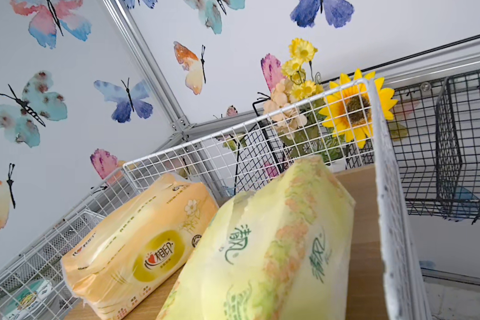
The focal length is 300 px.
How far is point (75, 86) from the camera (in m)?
0.645
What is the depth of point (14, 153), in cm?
57.8
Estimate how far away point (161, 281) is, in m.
0.252
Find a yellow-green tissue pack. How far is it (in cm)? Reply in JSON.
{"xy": [259, 288], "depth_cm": 11.0}
